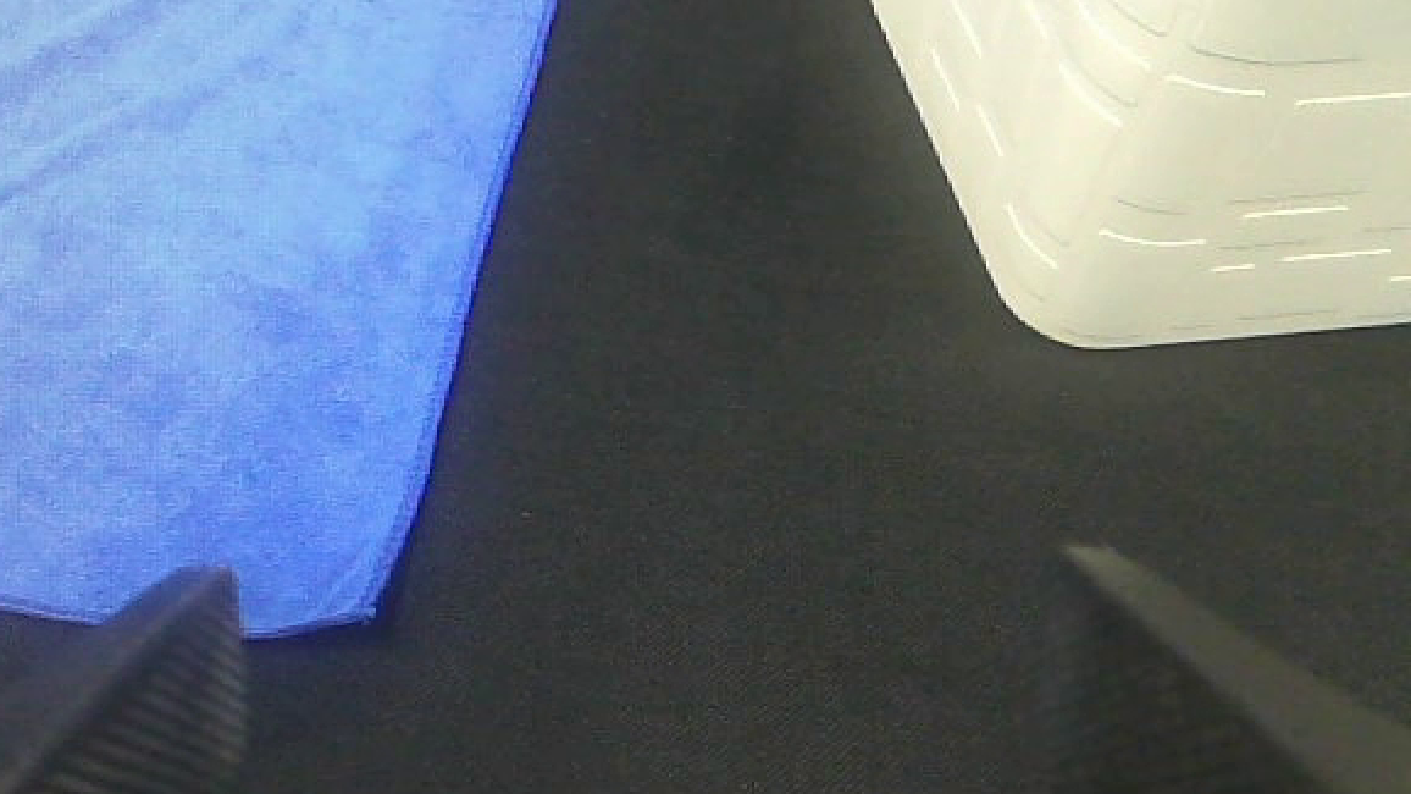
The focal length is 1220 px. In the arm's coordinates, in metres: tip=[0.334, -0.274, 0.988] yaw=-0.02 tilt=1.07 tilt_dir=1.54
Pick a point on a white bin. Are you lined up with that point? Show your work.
White bin: at (1143, 79)
Spot straight below the gripper: below the picture
Offset right in the picture ≈ 0.151 m
Offset up in the picture ≈ 0.222 m
Picture right, in the arm's axes = (cos(yaw), sin(yaw)) = (cos(-0.02), sin(-0.02)) = (1.000, -0.020)
Picture up, in the arm's axes = (-sin(yaw), cos(yaw)) = (0.020, 1.000)
Move = offset right · picture right + offset up · picture up = 0.151 · (1.000, -0.020) + 0.222 · (0.020, 1.000) = (0.155, 0.219) m
Target = tip + move = (0.334, -0.274) + (0.155, 0.219) = (0.489, -0.055) m
Distance to move = √(0.155² + 0.219²) = 0.268 m
Lined up (within 0.02 m)? 0.268 ≥ 0.02, so no
